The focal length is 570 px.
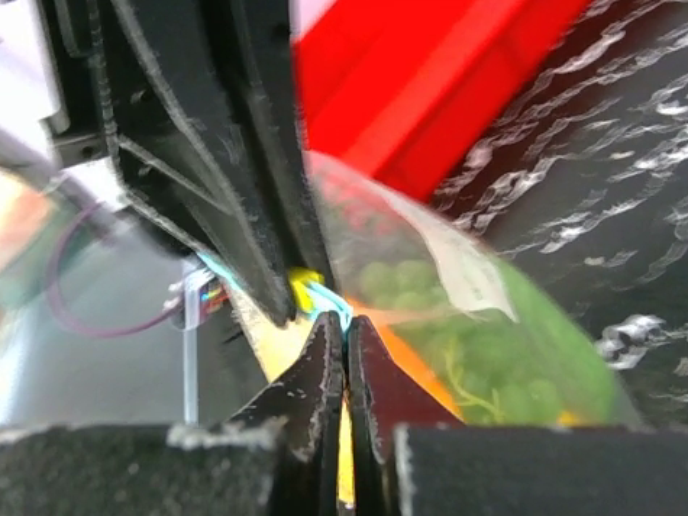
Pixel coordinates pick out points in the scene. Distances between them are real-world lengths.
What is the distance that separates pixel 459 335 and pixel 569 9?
1.341ft

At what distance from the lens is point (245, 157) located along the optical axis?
0.158 metres

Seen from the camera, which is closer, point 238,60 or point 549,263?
point 238,60

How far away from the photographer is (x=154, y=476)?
3.3cm

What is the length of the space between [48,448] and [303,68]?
26.82 inches

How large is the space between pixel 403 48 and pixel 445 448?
0.691 meters

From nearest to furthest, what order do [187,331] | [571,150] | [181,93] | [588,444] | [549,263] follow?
[588,444] < [181,93] < [549,263] < [571,150] < [187,331]

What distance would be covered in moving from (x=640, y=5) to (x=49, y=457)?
568 millimetres

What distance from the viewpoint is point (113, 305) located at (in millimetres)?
743

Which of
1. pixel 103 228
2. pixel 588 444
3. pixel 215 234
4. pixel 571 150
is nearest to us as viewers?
pixel 588 444

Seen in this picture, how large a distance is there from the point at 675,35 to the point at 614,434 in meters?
0.505

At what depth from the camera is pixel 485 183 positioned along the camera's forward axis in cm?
47.0

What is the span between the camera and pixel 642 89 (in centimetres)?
42.7

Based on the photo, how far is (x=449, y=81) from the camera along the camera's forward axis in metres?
0.444

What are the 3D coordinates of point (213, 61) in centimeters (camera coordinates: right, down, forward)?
(-3.7, -5.6, 16.1)

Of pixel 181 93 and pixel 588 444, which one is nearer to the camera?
pixel 588 444

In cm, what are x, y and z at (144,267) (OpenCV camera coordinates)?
(-26.2, 1.2, 74.7)

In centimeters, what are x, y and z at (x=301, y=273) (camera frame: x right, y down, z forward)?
(-1.2, 0.4, 16.9)

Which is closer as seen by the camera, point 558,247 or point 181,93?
point 181,93

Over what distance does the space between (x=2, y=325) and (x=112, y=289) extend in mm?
313

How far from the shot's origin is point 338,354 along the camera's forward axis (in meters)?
0.118

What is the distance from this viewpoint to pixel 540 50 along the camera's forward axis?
50.4 cm

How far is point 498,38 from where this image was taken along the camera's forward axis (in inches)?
18.02
